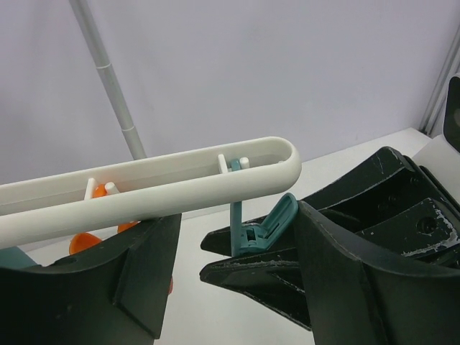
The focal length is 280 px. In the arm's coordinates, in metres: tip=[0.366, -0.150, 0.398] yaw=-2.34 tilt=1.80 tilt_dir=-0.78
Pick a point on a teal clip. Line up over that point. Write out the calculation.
Teal clip: pixel (253, 237)
Going straight down, the gripper lands at: (235, 209)
Gap right in the picture: about 0.008 m
Gap up in the picture: about -0.006 m
Picture right, in the arm's axes = (cos(yaw), sin(yaw)) = (cos(-2.34), sin(-2.34)) = (-0.696, -0.718)
Picture up, in the arm's axes = (-sin(yaw), cos(yaw)) = (0.718, -0.696)
Move = gap right * picture right + gap up * picture up = 0.008 * (-0.696, -0.718) + (-0.006) * (0.718, -0.696) = (-0.010, -0.002) m
Target = tip + move = (0.366, -0.150) + (-0.010, -0.002) = (0.356, -0.152) m
Length of the move = sqrt((-0.010)^2 + (-0.002)^2) = 0.010 m
Already lined up (within 0.02 m)? 0.010 < 0.02, so yes
